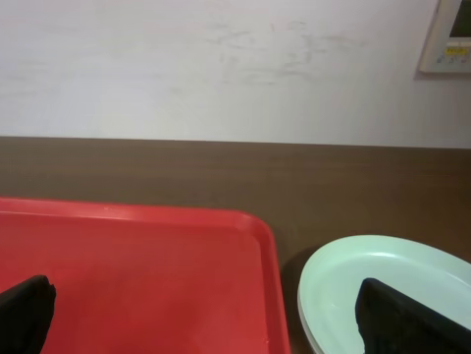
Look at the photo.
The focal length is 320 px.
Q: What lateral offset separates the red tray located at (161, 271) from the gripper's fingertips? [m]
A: Just about 0.044 metres to the left.
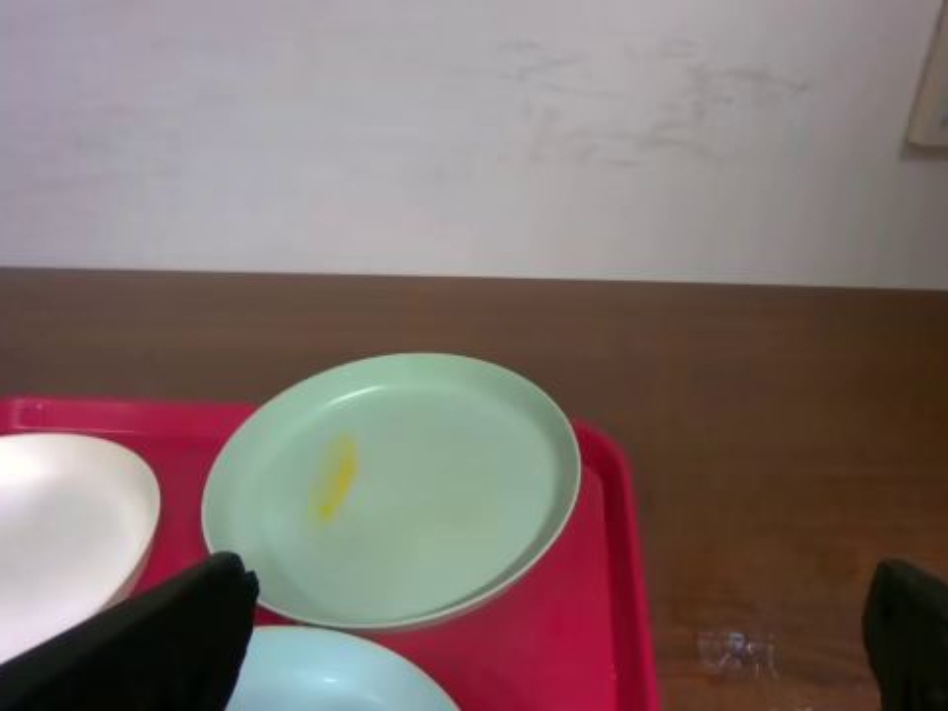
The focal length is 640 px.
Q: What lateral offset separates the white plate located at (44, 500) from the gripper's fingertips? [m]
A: Just about 0.267 metres to the left.
